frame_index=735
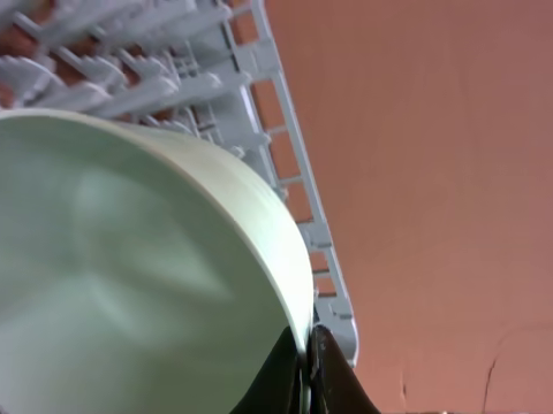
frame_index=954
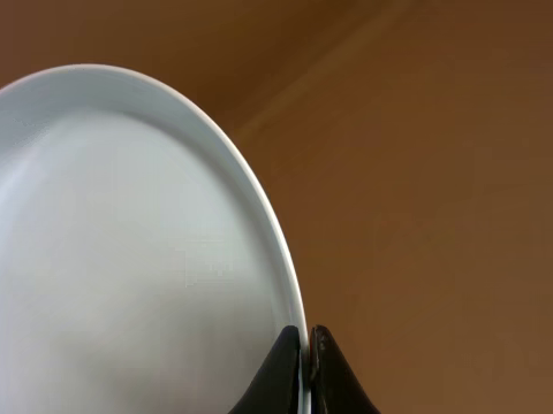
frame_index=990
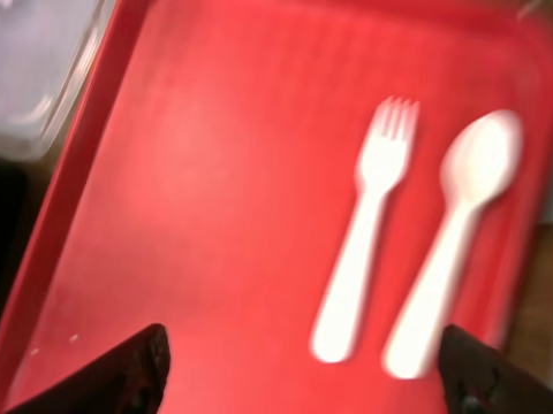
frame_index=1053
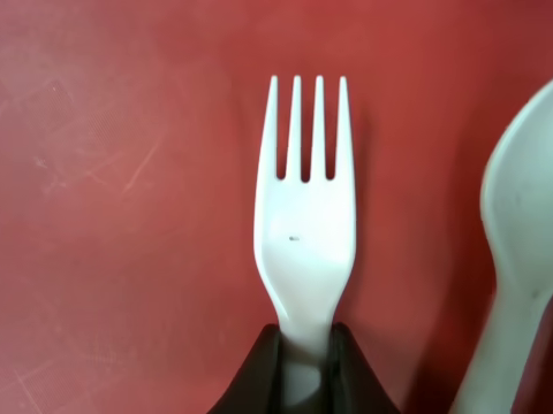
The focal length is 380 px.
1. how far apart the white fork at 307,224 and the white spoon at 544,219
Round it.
approximately 2 in
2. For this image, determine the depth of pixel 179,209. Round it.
approximately 4 in
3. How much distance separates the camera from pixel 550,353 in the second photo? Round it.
approximately 15 in
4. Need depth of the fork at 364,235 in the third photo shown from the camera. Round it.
approximately 9 in
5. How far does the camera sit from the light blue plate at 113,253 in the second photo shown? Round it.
approximately 6 in
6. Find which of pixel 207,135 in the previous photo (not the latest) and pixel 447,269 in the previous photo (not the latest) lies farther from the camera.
pixel 207,135 in the previous photo (not the latest)
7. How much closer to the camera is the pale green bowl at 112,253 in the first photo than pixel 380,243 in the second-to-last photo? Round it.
3 in
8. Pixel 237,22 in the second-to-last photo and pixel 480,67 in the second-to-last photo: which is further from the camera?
pixel 237,22 in the second-to-last photo
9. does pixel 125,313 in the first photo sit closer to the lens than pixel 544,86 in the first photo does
yes
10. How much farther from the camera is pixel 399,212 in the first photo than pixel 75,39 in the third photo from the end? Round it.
3 in
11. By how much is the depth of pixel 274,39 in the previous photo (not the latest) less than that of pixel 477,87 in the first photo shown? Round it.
5 in
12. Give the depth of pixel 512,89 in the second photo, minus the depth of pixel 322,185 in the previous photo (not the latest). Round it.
6 in
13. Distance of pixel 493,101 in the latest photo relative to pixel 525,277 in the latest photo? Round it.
approximately 2 in
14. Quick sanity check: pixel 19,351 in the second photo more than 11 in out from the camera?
no
